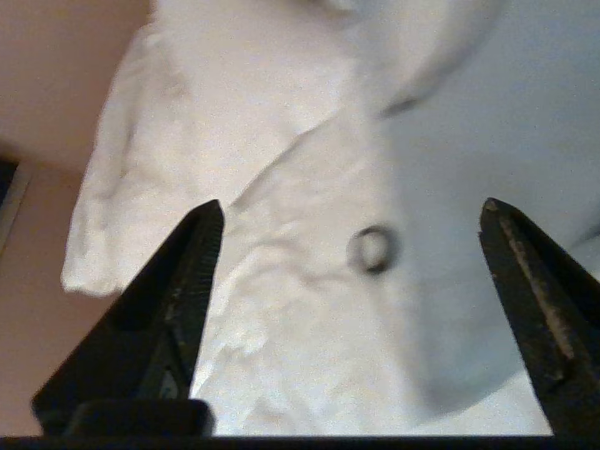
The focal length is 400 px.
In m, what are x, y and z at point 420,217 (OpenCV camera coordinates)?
(0.130, -0.008, 0.428)

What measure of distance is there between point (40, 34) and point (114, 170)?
1.055 metres

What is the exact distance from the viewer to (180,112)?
79.9cm

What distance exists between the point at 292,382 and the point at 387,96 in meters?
0.400

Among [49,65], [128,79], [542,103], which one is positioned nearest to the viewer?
[542,103]

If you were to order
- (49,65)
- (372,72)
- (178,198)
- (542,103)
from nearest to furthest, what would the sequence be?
1. (542,103)
2. (372,72)
3. (178,198)
4. (49,65)

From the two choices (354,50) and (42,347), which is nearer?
(354,50)

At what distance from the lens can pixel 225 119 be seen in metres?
0.702

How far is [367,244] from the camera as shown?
484 mm

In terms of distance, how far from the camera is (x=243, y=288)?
0.723 meters

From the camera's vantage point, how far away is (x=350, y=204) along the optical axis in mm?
538

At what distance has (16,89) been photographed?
2.142 m

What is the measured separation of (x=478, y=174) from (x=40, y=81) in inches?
94.53

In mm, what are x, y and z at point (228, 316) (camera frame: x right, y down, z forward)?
(-131, 168, 750)

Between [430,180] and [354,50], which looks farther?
[354,50]

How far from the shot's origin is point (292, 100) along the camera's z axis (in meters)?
0.639

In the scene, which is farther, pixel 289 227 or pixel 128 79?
pixel 128 79

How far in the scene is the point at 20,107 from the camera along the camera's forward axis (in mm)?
2227

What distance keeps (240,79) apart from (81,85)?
1.893m

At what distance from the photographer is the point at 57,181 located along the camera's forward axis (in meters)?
2.563

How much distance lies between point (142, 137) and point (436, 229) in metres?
0.789

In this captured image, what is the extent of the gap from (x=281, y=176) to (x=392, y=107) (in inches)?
10.41

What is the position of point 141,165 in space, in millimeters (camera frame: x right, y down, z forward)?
(-388, -147, 1011)
